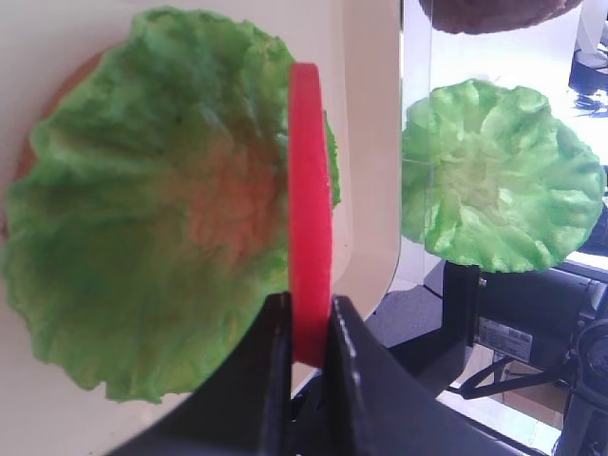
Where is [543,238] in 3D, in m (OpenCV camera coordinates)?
(0.132, 0.017, 0.260)

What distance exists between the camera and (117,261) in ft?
0.404

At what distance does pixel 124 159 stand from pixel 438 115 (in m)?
0.188

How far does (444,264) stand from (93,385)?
0.371 meters

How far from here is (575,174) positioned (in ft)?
0.769

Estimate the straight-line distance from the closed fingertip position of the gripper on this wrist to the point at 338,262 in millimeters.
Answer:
133

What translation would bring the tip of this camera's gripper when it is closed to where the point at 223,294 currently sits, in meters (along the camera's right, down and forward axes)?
(-0.028, 0.002, 0.036)

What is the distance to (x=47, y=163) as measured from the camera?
0.330 ft

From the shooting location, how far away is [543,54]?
46.3 cm

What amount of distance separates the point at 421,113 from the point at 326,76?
76 millimetres

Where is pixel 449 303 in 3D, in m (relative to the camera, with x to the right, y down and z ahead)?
(0.142, 0.094, 0.459)

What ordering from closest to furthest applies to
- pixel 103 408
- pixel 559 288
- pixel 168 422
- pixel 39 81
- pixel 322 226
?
pixel 168 422 < pixel 322 226 < pixel 39 81 < pixel 103 408 < pixel 559 288

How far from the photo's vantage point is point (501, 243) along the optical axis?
0.908ft

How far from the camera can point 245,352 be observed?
0.087 m

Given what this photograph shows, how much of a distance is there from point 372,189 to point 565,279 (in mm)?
280

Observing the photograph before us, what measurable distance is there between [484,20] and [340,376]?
168mm

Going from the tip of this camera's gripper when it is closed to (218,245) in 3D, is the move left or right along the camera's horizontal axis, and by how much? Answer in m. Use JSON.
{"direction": "left", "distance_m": 0.029}

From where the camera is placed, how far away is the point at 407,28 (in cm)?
22.0

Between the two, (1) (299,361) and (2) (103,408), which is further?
(2) (103,408)

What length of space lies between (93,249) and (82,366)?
0.031 metres

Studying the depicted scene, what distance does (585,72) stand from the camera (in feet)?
3.874

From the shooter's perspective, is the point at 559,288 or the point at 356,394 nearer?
the point at 356,394

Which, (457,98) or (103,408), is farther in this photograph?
(457,98)

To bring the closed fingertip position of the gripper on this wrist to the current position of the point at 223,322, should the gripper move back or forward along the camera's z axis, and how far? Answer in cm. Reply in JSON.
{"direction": "forward", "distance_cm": 3.8}

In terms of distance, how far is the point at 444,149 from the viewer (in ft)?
0.866

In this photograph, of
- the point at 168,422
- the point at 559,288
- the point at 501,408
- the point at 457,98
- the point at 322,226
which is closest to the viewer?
the point at 168,422

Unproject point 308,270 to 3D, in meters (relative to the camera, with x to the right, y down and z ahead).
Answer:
(0.001, 0.013, 0.098)
